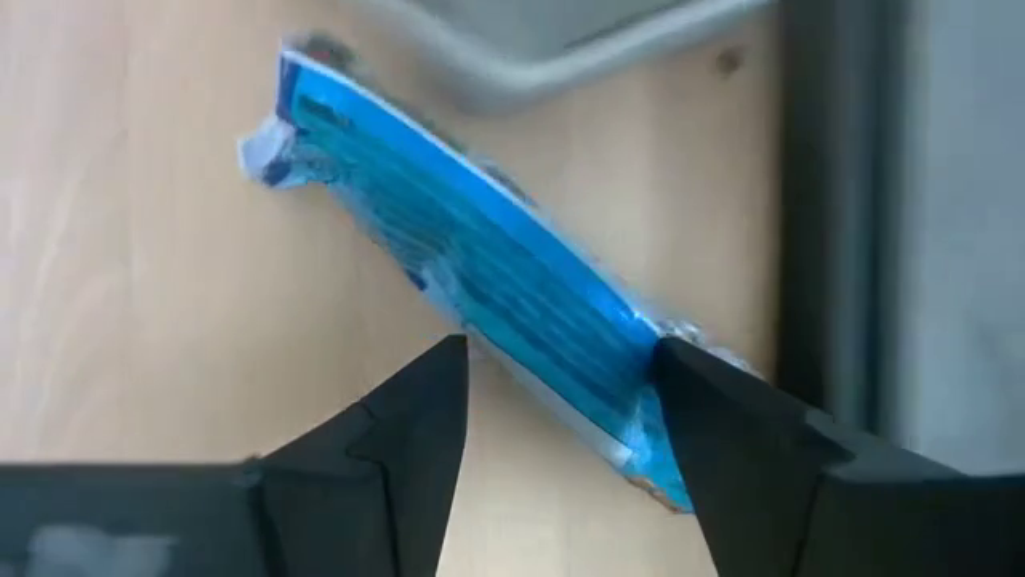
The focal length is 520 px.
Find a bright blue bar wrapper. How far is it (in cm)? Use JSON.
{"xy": [466, 241], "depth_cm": 9.0}
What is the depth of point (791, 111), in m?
0.124
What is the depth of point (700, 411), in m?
0.084
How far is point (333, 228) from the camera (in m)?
0.115
